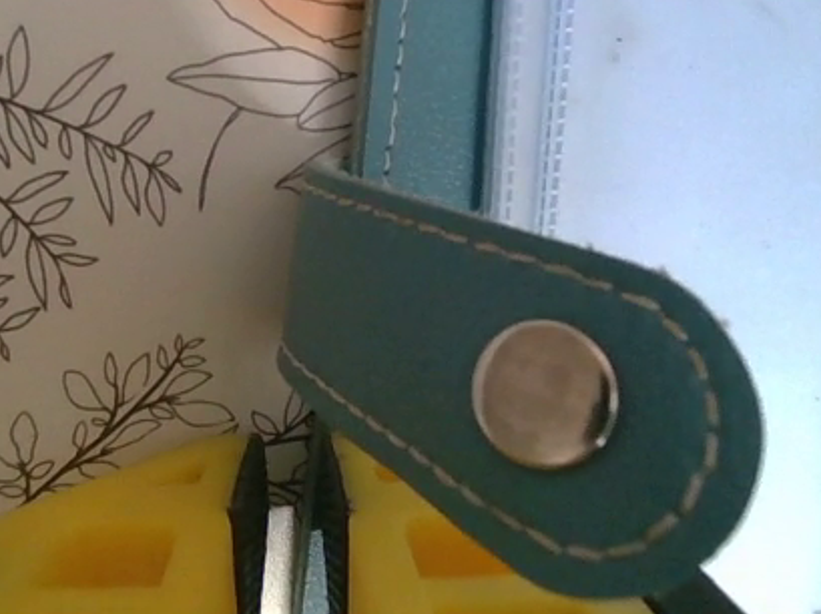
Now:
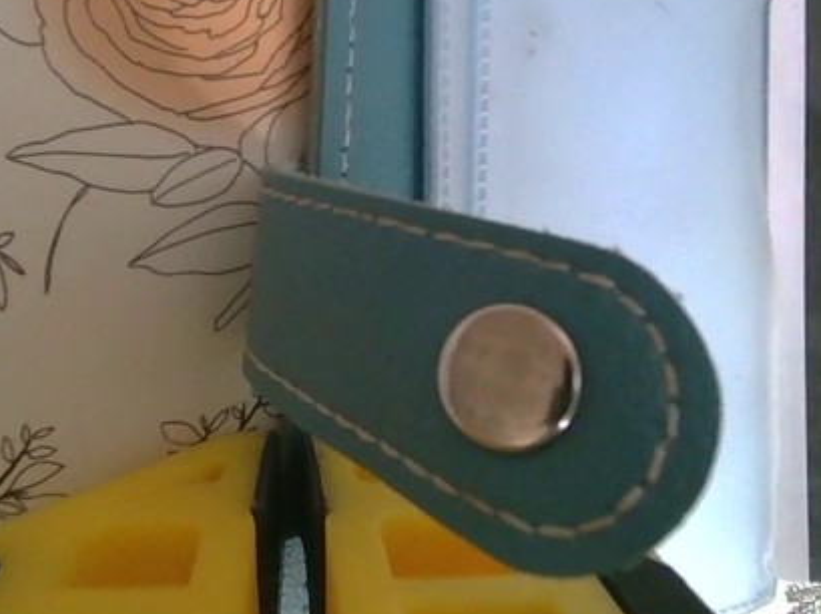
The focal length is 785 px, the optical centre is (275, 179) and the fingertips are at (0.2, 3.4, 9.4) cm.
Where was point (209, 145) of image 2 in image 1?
[351, 72]
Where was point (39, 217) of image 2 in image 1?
[195, 137]
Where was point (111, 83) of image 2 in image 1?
[264, 9]
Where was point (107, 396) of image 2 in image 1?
[252, 311]
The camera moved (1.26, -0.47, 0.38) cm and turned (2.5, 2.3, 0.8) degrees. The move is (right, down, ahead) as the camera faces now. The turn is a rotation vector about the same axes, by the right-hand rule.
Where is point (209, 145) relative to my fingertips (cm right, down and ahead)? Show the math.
Match in image 1: (351, 72)
Lens distortion: small
Corrected for the turn = (351, 72) rotated by (-2.5, -2.3, -0.8) degrees = (318, 106)
Shift in x = 318 - 209 = 109 px
Pixels from centre = 318 - 275 = 43 px
Depth = (focal length * move right - pixels from centre * move ahead) / shift = (785 * 1.26 - 43 * 0.38) / 109 = (989.1 - 16.34) / 109 = 972.76 / 109 = 8.9 cm
Right of the camera = (x - centre x) * depth / focal length = (209 - 275) * 8.9 / 785 = -0.7 cm
Down from the camera = (y - centre y) * depth / focal length = (145 - 179) * 8.9 / 785 = -0.4 cm
Offset = (right, down, depth) - fingertips = (-0.7, -0.4, 8.9) - (0.2, 3.4, 9.4) = (-0.9, -3.8, -0.5) cm
Between the fingers? no
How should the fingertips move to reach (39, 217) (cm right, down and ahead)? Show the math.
Match in image 1: (195, 137)
Lens distortion: small
Corrected for the turn = (195, 137) rotated by (-2.5, -2.3, -0.8) degrees = (163, 173)
Shift in x = 163 - 39 = 124 px
Pixels from centre = 163 - 275 = -112 px
Depth = (focal length * move right - pixels from centre * move ahead) / shift = (785 * 1.26 - (-112) * 0.38) / 124 = (989.1 - (-42.56)) / 124 = 1031.66 / 124 = 8.3 cm
Right of the camera = (x - centre x) * depth / focal length = (39 - 275) * 8.3 / 785 = -2.5 cm
Down from the camera = (y - centre y) * depth / focal length = (217 - 179) * 8.3 / 785 = 0.4 cm
Offset = (right, down, depth) - fingertips = (-2.5, 0.4, 8.3) - (0.2, 3.4, 9.4) = (-2.7, -3.0, -1.1) cm
Between the fingers? no
